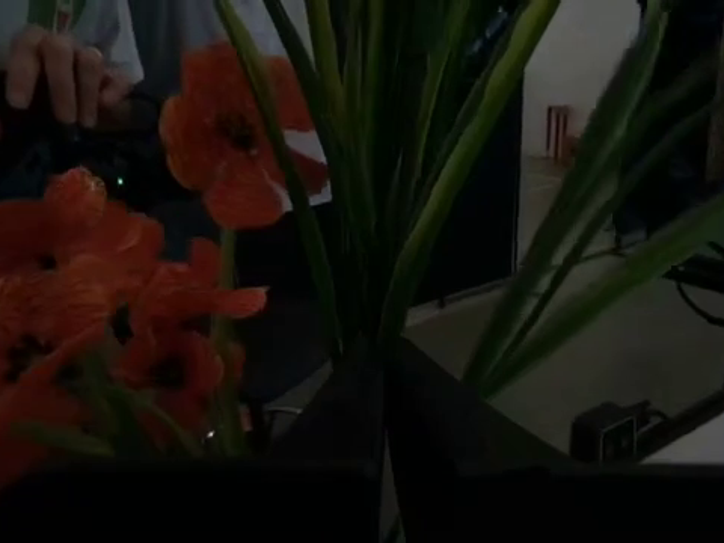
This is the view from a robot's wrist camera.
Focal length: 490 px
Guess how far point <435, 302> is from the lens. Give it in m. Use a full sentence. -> Seen from the camera, point <435, 302> lies at a depth of 2.956 meters.
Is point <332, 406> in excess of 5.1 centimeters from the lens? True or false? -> True
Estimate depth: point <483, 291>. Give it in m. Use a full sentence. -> Point <483, 291> is at a depth of 3.078 meters.
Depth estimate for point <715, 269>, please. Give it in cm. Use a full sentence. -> The z-distance from the camera to point <715, 269> is 76.4 centimeters.
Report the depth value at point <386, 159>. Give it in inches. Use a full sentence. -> Point <386, 159> has a depth from the camera of 4.3 inches.
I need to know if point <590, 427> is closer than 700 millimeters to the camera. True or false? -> True
